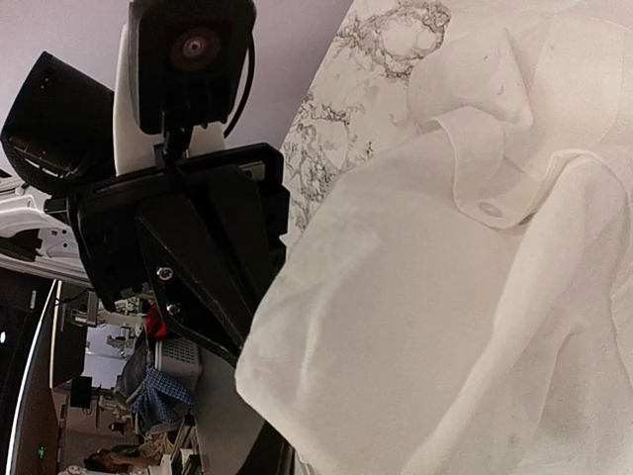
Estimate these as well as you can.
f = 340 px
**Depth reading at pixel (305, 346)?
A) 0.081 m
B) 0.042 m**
A)

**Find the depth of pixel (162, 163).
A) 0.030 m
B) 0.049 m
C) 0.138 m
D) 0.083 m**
C)

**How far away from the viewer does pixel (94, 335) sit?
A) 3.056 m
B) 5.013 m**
A)

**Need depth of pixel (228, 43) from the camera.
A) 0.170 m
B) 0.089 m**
B)

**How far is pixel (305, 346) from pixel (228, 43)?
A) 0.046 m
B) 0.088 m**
B)

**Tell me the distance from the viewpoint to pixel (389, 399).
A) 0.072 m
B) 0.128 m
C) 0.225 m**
A)

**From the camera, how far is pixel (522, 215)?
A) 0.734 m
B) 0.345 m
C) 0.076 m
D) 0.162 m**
D)

